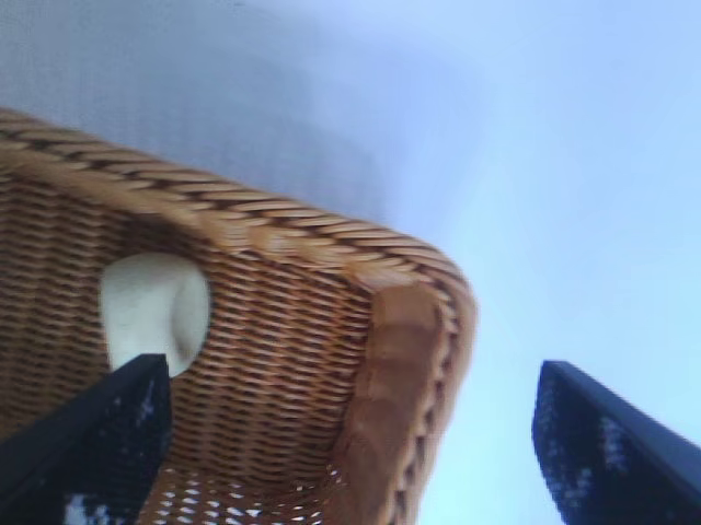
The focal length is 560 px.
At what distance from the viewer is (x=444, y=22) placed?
290mm

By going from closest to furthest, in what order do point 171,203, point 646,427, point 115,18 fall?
point 646,427, point 171,203, point 115,18

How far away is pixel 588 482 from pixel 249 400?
0.223m

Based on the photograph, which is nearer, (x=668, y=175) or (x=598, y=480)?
(x=598, y=480)

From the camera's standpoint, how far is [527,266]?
30.6cm

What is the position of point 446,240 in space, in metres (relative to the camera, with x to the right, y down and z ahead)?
(0.051, -0.007, 0.304)

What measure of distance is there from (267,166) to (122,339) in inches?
4.34

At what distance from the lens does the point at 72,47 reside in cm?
28.8

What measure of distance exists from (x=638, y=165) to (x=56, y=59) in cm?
30.3

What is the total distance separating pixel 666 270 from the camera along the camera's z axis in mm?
308

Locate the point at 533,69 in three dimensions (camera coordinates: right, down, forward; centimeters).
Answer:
(9.4, -9.5, 29.4)

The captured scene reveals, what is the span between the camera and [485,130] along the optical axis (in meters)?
0.297

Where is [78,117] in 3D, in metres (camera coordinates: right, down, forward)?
(-0.139, -0.069, 0.292)

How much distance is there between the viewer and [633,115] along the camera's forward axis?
0.976 ft

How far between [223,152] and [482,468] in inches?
8.83

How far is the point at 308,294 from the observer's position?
0.969 ft

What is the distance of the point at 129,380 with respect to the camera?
10.4 centimetres

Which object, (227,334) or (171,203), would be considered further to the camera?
(227,334)

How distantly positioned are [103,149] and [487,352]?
0.708ft

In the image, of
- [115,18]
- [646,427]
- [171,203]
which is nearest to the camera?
[646,427]

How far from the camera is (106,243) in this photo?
0.953 ft

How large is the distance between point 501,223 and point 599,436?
21.5 cm

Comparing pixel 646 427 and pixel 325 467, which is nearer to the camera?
pixel 646 427
